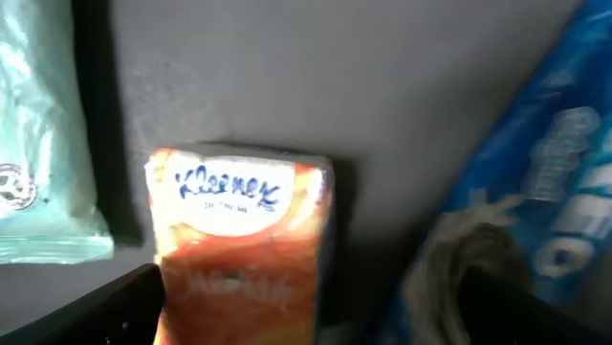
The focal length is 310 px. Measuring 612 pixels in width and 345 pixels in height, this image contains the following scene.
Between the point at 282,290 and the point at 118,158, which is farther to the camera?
the point at 118,158

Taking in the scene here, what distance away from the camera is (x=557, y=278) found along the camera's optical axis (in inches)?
4.08

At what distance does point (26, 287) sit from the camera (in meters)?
0.118

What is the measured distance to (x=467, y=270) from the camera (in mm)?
92

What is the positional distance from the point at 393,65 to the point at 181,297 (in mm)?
103

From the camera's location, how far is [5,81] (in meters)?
0.087

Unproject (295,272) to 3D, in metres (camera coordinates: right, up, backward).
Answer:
(-0.004, -0.028, -0.089)

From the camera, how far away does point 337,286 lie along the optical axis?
12.0 cm

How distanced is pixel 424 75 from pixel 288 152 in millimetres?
56

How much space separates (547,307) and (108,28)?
149 millimetres

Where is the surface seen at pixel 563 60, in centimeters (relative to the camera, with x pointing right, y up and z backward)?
(8.7, 3.8, -10.4)

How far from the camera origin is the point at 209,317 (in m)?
0.091

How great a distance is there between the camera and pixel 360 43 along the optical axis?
0.109 m

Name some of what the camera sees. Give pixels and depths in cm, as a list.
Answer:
- orange Kleenex tissue pack [239, 239]: 8.7 cm
- blue snack bag [545, 192]: 10.2 cm
- teal packet [39, 144]: 9.1 cm

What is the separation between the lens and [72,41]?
0.099 meters

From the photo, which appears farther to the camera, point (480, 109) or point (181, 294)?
point (480, 109)

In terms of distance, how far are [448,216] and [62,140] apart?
12.8 centimetres
